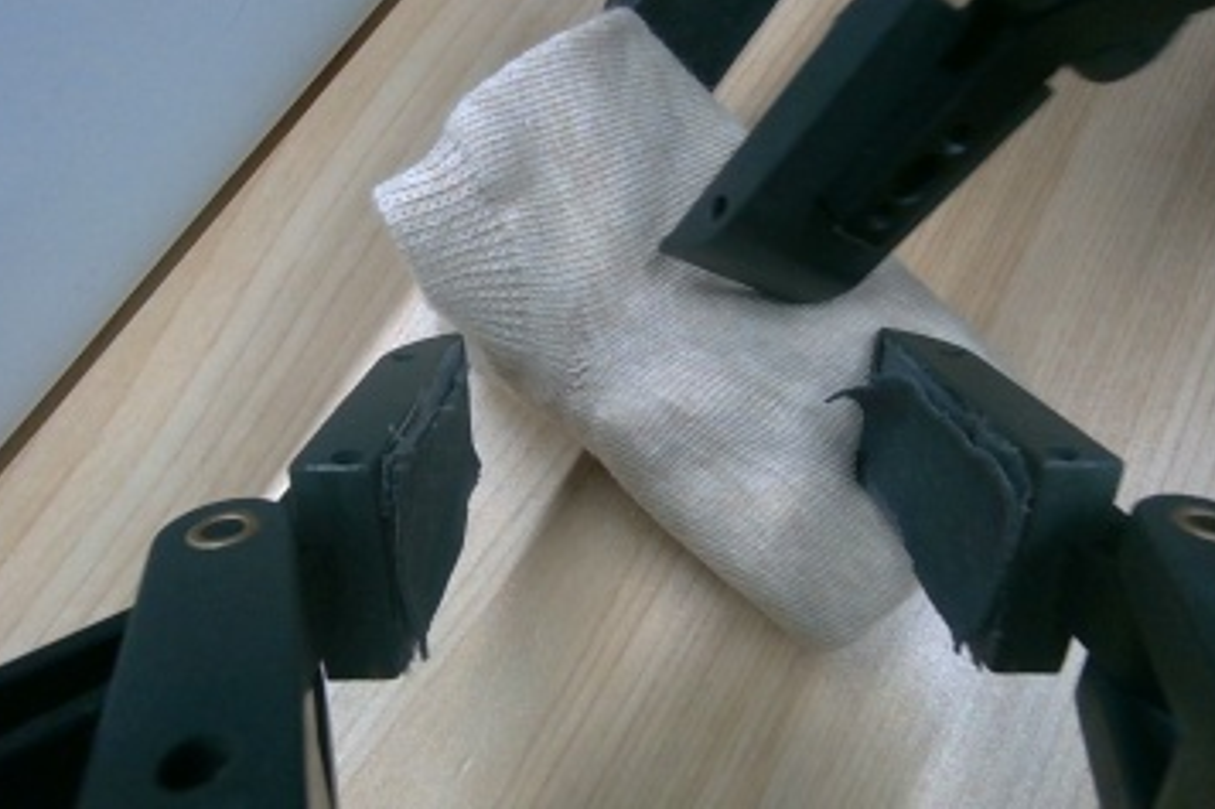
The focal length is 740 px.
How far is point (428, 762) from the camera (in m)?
0.111
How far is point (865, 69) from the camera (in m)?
0.073
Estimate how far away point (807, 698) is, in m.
0.111
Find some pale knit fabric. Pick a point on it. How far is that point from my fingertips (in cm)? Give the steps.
Where the fingertips would meet: pixel (650, 367), depth ≈ 10.8 cm
Pale knit fabric: pixel (691, 373), depth ≈ 9.1 cm
Forward = object depth - fingertip depth = 9.1 - 10.8 = -1.7 cm
Right of the fingertips ≈ 0.4 cm
Down from the fingertips ≈ 0.1 cm
Total distance = sqrt(forward^2 + right^2 + down^2) = sqrt((-1.7)^2 + 0.4^2 + 0.1^2) = 1.7 cm
